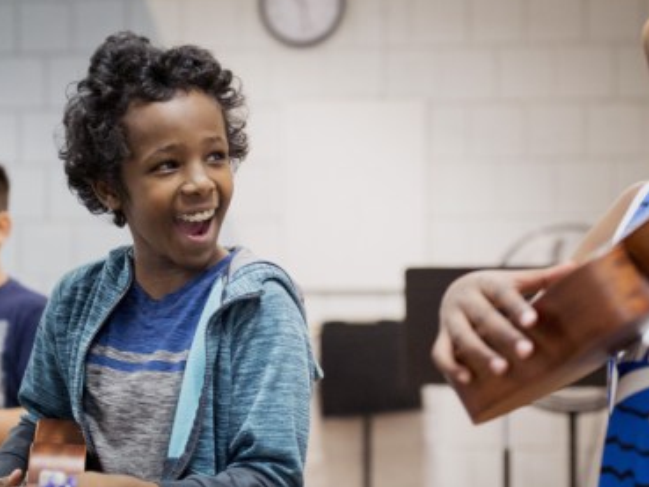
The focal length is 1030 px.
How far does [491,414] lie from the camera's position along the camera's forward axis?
90 centimetres

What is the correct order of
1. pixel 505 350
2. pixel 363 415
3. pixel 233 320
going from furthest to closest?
pixel 363 415 > pixel 233 320 > pixel 505 350

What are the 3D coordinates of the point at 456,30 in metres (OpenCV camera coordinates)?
(0.53, -0.86, 4.18)

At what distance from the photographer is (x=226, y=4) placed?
4.26 m

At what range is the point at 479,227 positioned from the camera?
164 inches

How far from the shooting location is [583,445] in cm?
408

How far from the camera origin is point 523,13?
4.16 metres

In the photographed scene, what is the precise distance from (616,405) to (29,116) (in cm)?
378

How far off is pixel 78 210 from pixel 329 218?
3.47ft

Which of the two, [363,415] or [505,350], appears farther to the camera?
[363,415]

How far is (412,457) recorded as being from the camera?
4.13 metres

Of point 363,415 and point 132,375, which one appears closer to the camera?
point 132,375

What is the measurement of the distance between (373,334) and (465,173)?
775 millimetres

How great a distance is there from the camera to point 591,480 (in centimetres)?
400

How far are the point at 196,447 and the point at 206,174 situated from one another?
34cm

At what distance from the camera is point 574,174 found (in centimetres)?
414

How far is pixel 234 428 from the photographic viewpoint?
117 cm

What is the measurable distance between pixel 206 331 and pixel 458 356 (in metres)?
0.40

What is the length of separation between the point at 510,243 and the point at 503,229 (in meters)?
0.06

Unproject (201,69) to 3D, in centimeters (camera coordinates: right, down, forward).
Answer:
(-16, -22, 133)

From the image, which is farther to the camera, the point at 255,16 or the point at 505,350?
the point at 255,16

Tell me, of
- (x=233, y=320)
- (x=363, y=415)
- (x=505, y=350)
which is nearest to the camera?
(x=505, y=350)

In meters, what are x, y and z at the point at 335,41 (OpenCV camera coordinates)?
(0.04, -0.82, 4.22)
